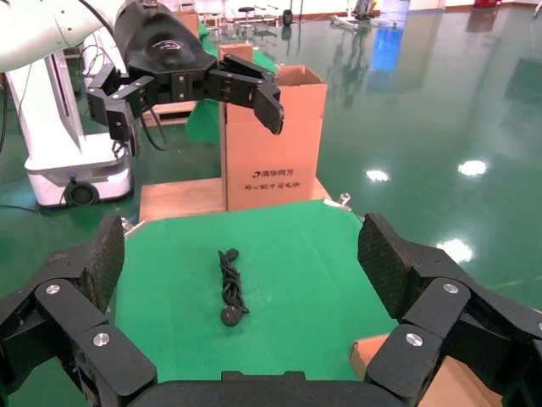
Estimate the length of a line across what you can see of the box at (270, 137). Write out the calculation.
Actual size: about 40.6 cm
Edge pixels: (221, 139), (320, 136)
Apparent size = sqrt((320 - 221)^2 + (139 - 136)^2) = 99 px
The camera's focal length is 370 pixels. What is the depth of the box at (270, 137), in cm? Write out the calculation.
Distance from the camera = focal length * actual size / apparent size = 370 * 40.6 / 99 = 151.7 cm
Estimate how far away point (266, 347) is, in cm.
64.3
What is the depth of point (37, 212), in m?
2.40
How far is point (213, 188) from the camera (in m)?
2.26
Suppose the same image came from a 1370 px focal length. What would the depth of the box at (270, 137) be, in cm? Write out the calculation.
Distance from the camera = focal length * actual size / apparent size = 1370 * 40.6 / 99 = 561.8 cm
